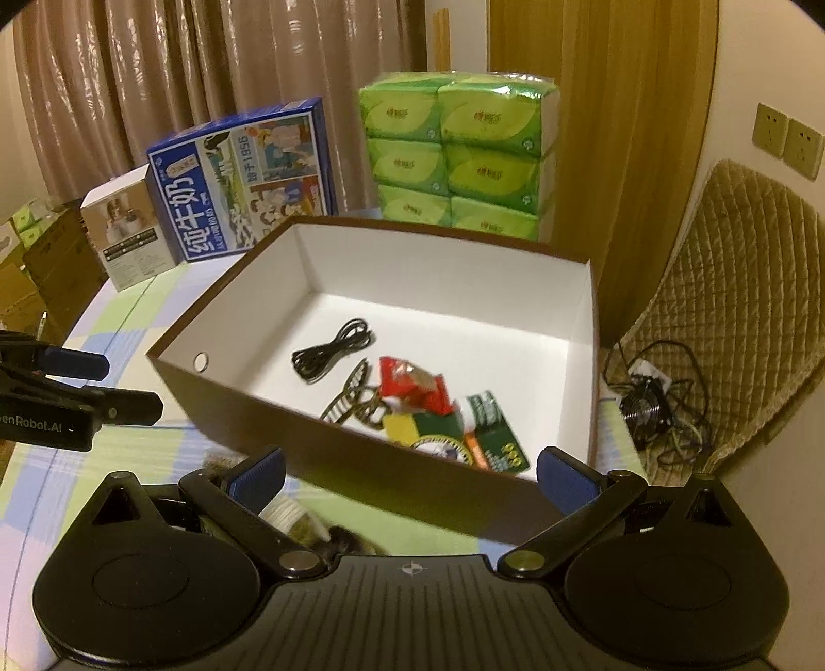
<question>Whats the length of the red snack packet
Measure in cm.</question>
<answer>6.7 cm</answer>
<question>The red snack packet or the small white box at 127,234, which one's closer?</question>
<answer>the red snack packet</answer>
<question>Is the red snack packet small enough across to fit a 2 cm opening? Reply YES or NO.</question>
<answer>NO</answer>
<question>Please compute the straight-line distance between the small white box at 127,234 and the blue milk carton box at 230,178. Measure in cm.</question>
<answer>21.8 cm</answer>
